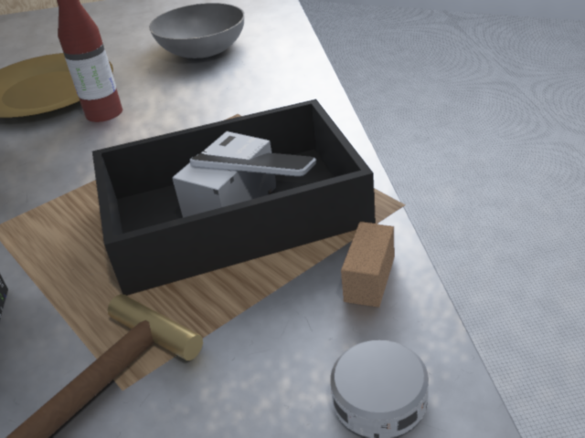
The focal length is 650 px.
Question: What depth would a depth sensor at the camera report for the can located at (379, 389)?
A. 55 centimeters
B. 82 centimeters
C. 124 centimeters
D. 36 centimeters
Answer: A. 55 centimeters

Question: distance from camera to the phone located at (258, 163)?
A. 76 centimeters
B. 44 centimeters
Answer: A. 76 centimeters

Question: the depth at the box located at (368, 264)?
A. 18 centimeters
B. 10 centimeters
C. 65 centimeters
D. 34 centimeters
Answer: C. 65 centimeters

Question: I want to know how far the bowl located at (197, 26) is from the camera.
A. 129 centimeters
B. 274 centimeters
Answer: A. 129 centimeters

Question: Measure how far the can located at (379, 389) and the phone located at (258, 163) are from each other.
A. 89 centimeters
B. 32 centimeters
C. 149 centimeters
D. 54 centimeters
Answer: B. 32 centimeters

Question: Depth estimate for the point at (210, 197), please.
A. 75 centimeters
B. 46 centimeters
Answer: A. 75 centimeters

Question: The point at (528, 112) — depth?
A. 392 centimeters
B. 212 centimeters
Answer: B. 212 centimeters

